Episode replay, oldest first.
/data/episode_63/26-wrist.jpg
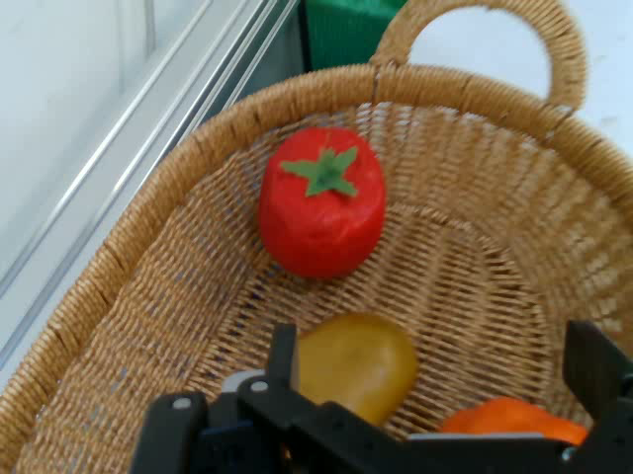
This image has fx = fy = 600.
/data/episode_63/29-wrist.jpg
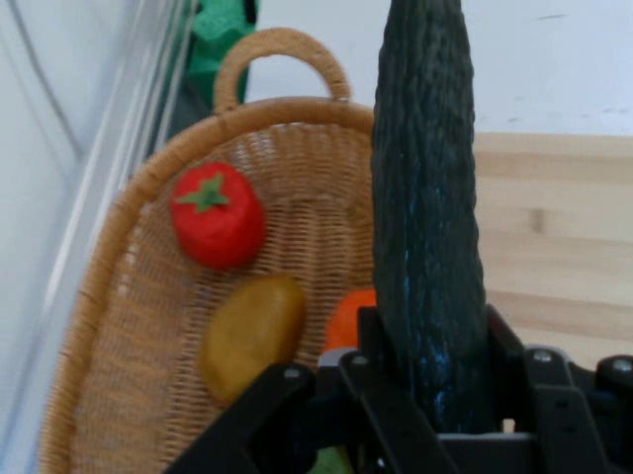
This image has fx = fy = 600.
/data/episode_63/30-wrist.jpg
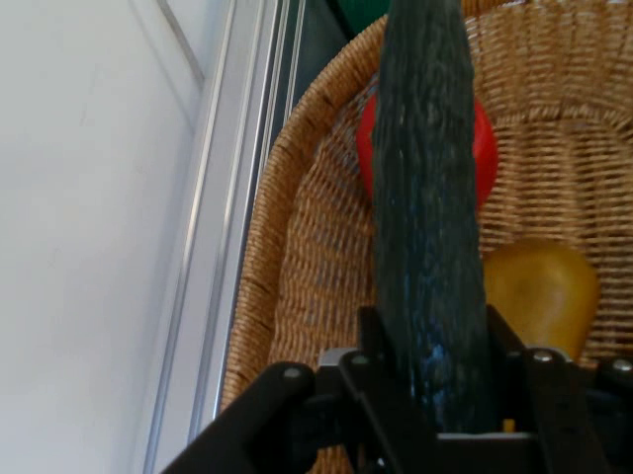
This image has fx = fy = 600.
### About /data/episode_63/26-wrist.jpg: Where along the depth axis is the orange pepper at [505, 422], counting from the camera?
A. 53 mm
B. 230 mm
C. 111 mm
B. 230 mm

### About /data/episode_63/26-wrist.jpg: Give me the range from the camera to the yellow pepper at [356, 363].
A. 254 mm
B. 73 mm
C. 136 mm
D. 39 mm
A. 254 mm

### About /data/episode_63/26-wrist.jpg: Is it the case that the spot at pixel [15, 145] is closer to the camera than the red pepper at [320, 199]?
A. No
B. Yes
A. No

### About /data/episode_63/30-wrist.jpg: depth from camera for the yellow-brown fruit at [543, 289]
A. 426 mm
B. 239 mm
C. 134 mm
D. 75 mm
B. 239 mm

